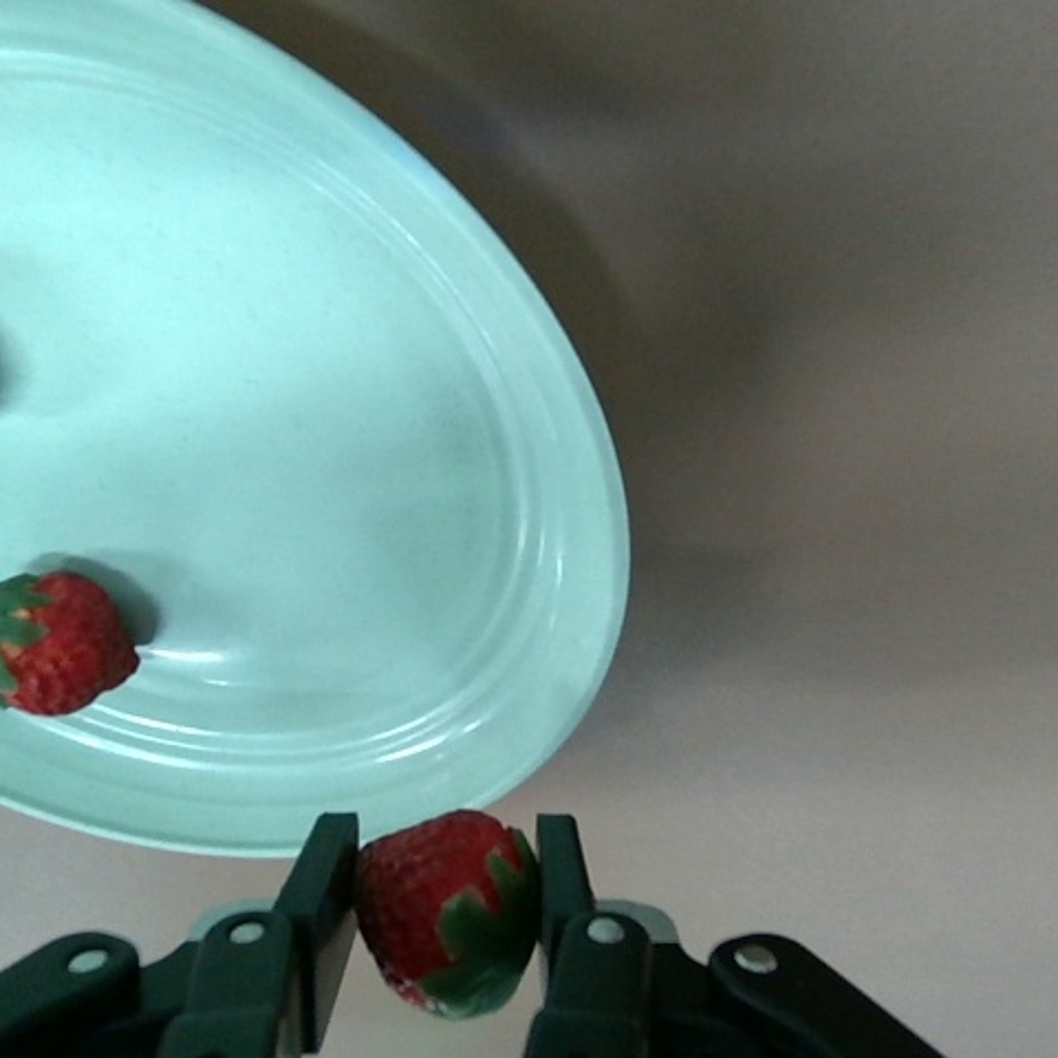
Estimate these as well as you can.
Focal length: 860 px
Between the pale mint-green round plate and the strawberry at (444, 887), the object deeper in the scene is the pale mint-green round plate.
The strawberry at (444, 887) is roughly 1 in across.
